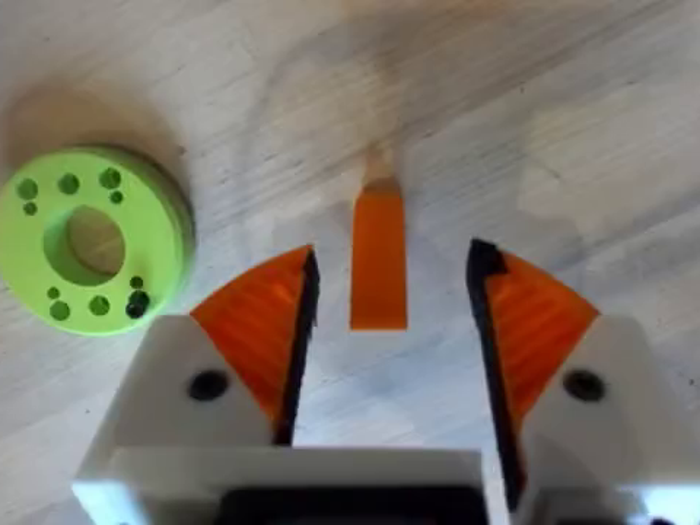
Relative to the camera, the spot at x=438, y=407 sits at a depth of 27.9 centimetres.
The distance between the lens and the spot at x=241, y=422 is 12.1 centimetres.
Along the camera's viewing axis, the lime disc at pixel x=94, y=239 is 27.5 centimetres out.
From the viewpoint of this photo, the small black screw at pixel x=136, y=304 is 26.2 centimetres away.
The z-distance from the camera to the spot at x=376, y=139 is 25.9 centimetres.
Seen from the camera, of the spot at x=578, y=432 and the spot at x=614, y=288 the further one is the spot at x=614, y=288.
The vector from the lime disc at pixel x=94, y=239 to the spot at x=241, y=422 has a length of 19.2 centimetres.
